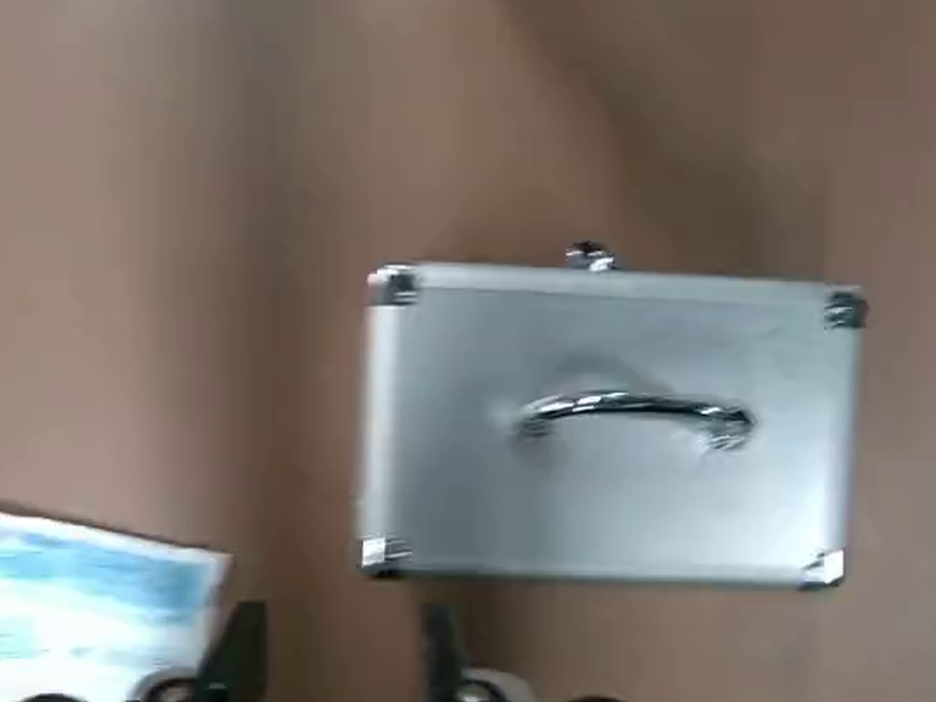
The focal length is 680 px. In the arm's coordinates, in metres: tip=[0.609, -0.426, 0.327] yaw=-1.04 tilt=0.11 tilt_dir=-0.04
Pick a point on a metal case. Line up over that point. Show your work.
Metal case: at (573, 423)
Going straight down, the gripper lands at: (348, 473)
Error right in the picture ≈ 0.112 m
Error up in the picture ≈ 0.041 m
Picture right, in the arm's axes = (cos(yaw), sin(yaw)) = (cos(-1.04), sin(-1.04)) = (0.506, -0.862)
Picture up, in the arm's axes = (-sin(yaw), cos(yaw)) = (0.862, 0.506)
Move = error right × picture right + error up × picture up = 0.112 × (0.506, -0.862) + 0.041 × (0.862, 0.506) = (0.092, -0.076) m
New position = tip + move = (0.609, -0.426) + (0.092, -0.076) = (0.701, -0.502) m
Distance to move = √(0.092² + (-0.076)²) = 0.119 m
Lined up before the move (within 0.02 m)? 0.119 ≥ 0.02, so no
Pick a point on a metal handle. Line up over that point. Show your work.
Metal handle: at (729, 423)
Going straight down, the gripper lands at: (348, 473)
Error right in the picture ≈ 0.191 m
Error up in the picture ≈ 0.041 m
Picture right, in the arm's axes = (cos(yaw), sin(yaw)) = (cos(-1.04), sin(-1.04)) = (0.506, -0.862)
Picture up, in the arm's axes = (-sin(yaw), cos(yaw)) = (0.862, 0.506)
Move = error right × picture right + error up × picture up = 0.191 × (0.506, -0.862) + 0.041 × (0.862, 0.506) = (0.132, -0.144) m
New position = tip + move = (0.609, -0.426) + (0.132, -0.144) = (0.741, -0.570) m
Distance to move = √(0.132² + (-0.144)²) = 0.195 m
Lined up before the move (within 0.02 m)? 0.195 ≥ 0.02, so no
